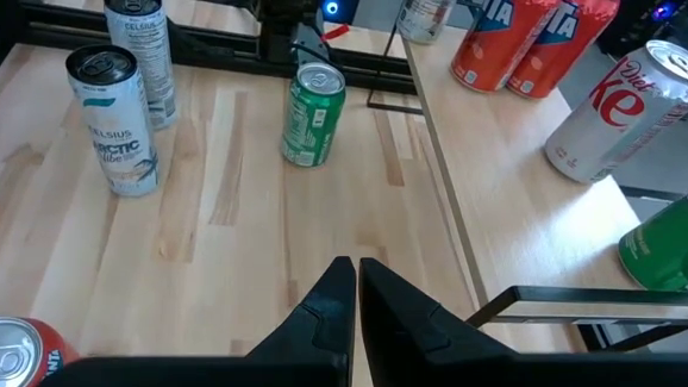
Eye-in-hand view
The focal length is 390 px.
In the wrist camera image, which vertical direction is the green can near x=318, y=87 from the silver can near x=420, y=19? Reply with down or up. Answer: down
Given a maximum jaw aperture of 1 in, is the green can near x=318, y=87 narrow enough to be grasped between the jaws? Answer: no
